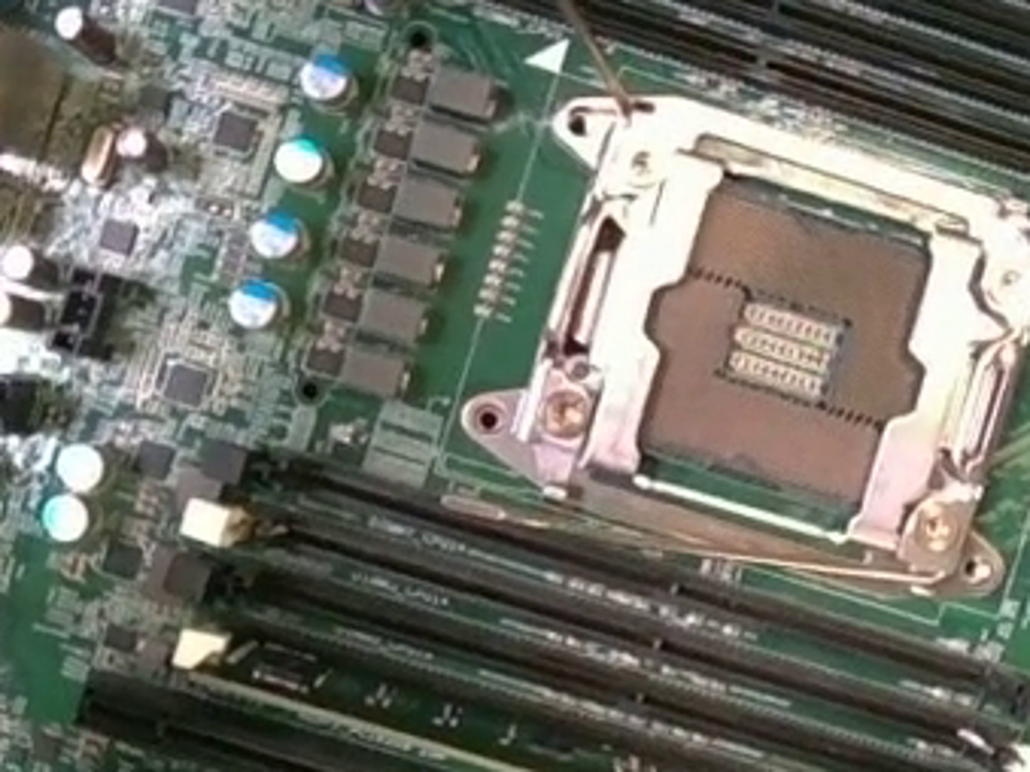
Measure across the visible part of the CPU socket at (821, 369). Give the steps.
Physical size ≈ 8.5 cm
Edge pixels: (556, 288), (1000, 424)
Size in pixels = sqrt((1000 - 556)^2 + (424 - 288)^2) = 464 px
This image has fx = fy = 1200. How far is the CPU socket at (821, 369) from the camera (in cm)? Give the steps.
Depth = focal length * physical size / size in pixels = 1200 * 8.5 / 464 = 22.0 cm
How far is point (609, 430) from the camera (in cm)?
21.4
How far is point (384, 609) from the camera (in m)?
0.213
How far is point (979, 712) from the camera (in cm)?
21.4
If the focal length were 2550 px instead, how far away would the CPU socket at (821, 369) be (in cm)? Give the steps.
Depth = focal length * physical size / size in pixels = 2550 * 8.5 / 464 = 46.7 cm
